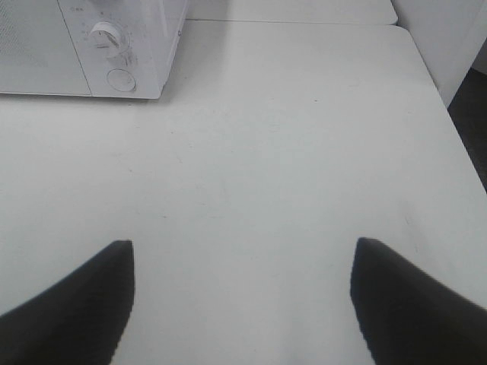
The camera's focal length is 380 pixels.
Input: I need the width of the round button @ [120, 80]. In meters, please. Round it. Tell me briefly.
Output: Around 0.04 meters across.
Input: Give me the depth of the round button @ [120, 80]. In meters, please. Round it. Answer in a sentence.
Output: It's roughly 0.50 meters from the lens.
